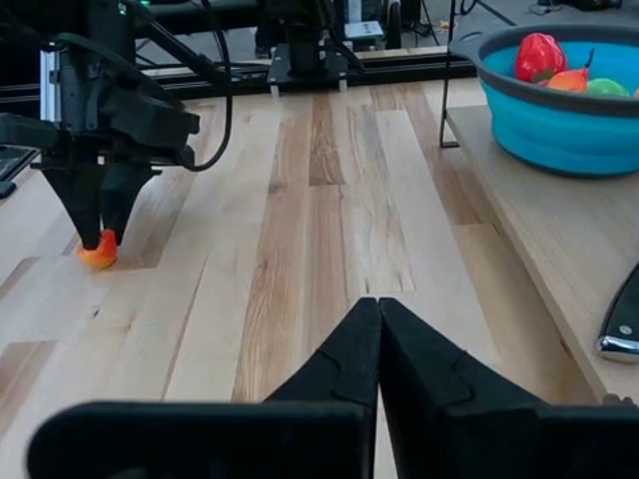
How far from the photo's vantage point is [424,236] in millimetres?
383

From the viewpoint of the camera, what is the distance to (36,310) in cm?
35.6

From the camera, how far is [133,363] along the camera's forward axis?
0.30m

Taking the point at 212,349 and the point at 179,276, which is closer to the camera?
the point at 212,349

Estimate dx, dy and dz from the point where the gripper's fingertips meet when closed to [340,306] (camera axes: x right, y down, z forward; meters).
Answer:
(0.001, 0.032, 0.220)

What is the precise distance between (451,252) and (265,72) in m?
0.49

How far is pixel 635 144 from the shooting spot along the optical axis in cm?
30.5

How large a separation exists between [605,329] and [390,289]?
0.490ft

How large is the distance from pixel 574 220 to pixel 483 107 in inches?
8.13

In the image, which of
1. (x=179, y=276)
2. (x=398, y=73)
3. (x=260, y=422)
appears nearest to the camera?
(x=260, y=422)

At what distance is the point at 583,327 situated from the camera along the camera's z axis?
23.6cm

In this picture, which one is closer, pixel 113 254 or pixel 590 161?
pixel 590 161

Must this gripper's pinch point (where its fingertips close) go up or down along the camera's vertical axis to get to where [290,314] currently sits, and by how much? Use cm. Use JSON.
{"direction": "down", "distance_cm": 3.7}

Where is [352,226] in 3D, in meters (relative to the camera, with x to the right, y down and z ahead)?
(0.031, -0.012, 0.403)

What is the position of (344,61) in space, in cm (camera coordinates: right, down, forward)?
(4.0, -28.4, 69.2)

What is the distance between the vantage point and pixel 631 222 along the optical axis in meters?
0.30

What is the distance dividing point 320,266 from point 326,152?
0.20m

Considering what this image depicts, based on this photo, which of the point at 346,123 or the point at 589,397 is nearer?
the point at 589,397

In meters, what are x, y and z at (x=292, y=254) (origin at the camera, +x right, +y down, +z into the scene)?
(-0.024, 0.013, 0.380)

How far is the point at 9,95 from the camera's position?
72.4cm

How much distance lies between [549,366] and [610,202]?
0.457 feet

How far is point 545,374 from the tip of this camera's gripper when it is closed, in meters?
0.21

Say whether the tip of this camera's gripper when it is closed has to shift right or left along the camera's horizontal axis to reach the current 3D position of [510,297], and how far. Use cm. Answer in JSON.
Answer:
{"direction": "right", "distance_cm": 12.9}

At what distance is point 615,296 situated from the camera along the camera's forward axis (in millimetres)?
242

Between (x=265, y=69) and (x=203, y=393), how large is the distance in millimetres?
581

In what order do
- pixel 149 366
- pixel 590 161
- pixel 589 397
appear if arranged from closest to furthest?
1. pixel 589 397
2. pixel 149 366
3. pixel 590 161

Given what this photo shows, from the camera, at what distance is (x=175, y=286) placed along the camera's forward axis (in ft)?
1.19
